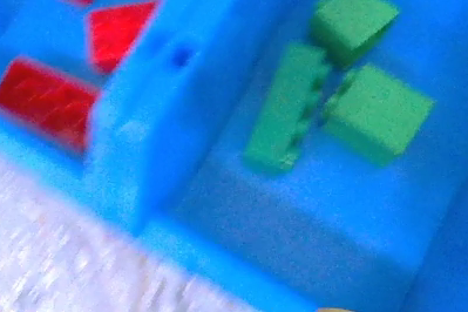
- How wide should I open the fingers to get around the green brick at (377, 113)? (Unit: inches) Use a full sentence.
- Edge to edge, the green brick at (377, 113) spans 1.7 in.
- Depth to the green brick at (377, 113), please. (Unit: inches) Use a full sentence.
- The photo places the green brick at (377, 113) at a depth of 8.7 in.
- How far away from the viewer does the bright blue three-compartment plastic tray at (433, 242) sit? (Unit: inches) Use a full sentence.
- The photo places the bright blue three-compartment plastic tray at (433, 242) at a depth of 9.3 in.
